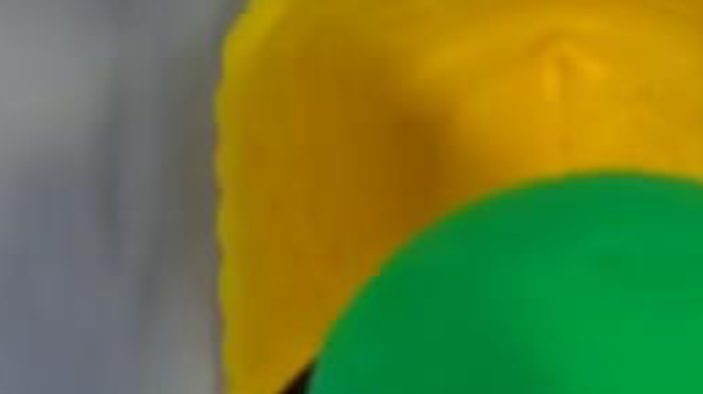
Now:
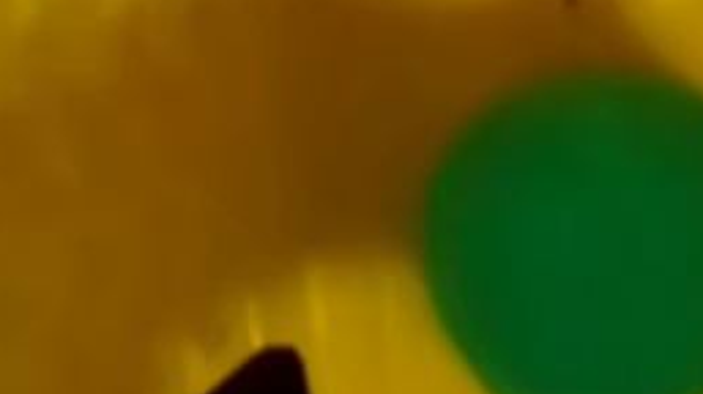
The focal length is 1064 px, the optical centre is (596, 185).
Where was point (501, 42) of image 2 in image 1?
[527, 168]
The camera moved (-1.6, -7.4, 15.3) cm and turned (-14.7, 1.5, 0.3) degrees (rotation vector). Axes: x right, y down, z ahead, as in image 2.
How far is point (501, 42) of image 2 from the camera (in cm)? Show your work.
Same point in image 1: (527, 168)
Lens distortion: small
Corrected for the turn = (527, 168) rotated by (14.7, -1.5, -0.3) degrees = (495, -112)
Shift in y = -112 − 42 = -154 px
Pixels from centre = -112 − 185 = -297 px
Depth = (focal length × move down − pixels from centre × move ahead) ÷ shift = (1064 × (-7.4) − (-297) × 15.3) ÷ (-154) = (-7873.6 − (-4544.1)) ÷ (-154) = -3329.5 ÷ (-154) = 21.6 cm
